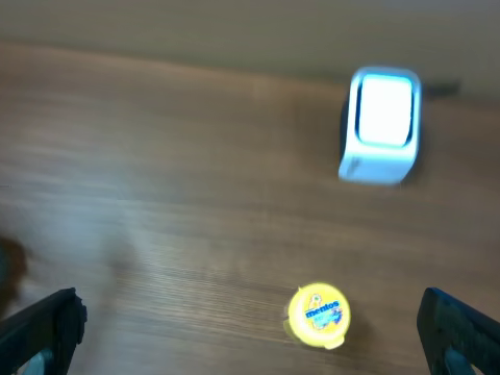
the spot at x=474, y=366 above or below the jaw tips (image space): below
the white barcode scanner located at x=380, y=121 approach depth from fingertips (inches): 13.8
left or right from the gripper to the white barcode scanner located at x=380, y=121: right
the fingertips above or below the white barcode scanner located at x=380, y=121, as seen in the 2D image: below
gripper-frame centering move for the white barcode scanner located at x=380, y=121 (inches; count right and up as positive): [6.5, -1.6]
